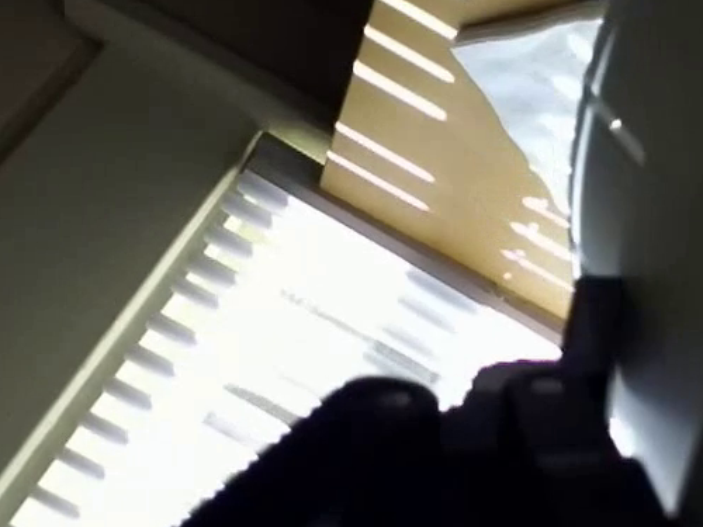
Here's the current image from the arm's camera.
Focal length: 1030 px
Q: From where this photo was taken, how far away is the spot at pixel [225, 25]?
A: I'd estimate 27.0 inches.
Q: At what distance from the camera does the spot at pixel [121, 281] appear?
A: That's 24.1 inches.
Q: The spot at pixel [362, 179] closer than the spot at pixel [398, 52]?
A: no
